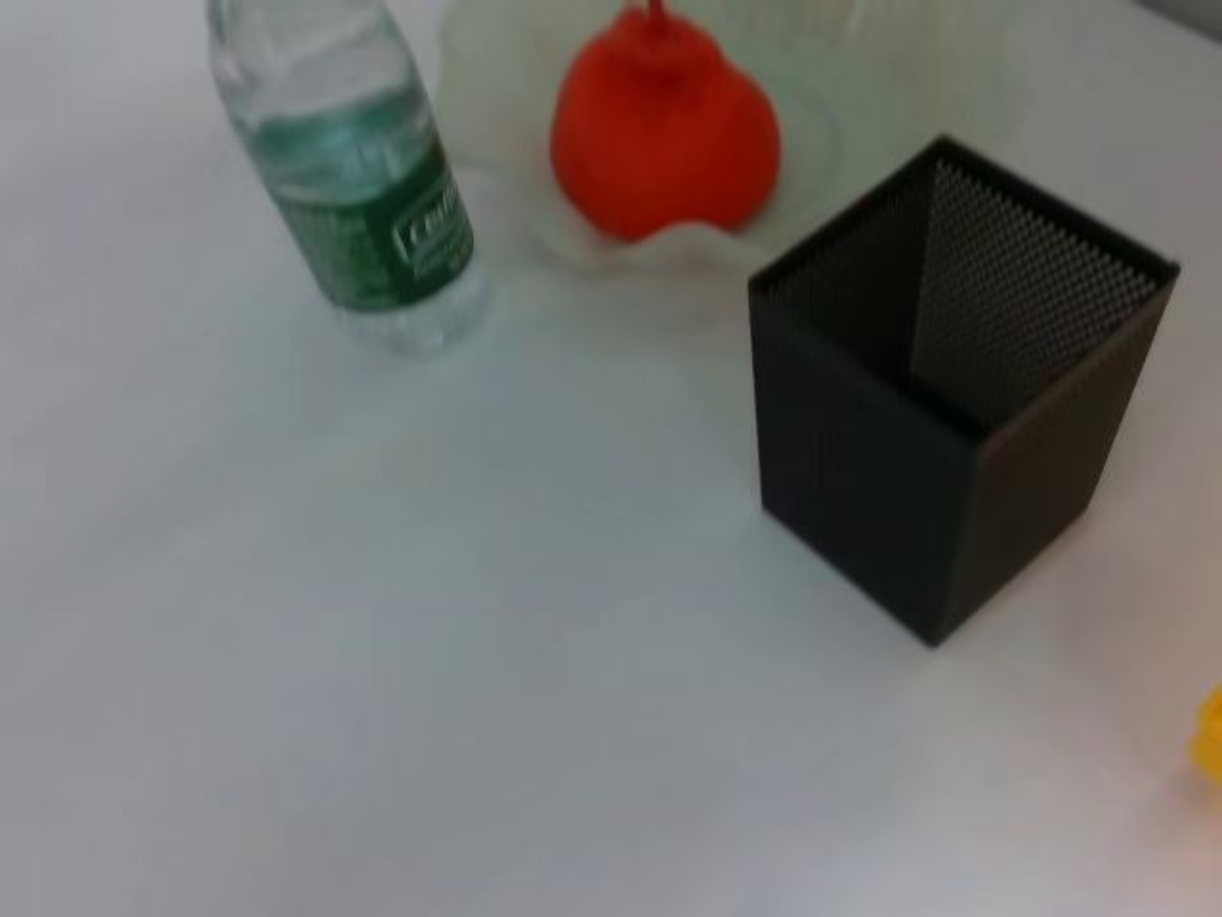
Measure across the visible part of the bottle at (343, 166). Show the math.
Real span ≈ 5.7 cm
Edges: (267, 194), (436, 133)
Apparent span = √((436 − 267)² + (194 − 133)²) = 180 px
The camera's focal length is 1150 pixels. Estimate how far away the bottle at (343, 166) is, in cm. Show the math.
Distance = focal length × real span / apparent span = 1150 × 5.7 / 180 = 36.4 cm
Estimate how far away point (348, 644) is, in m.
0.364
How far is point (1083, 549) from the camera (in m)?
0.350
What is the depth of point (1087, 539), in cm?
35.1
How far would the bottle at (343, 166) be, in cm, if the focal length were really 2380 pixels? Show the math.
Distance = focal length × real span / apparent span = 2380 × 5.7 / 180 = 75.4 cm
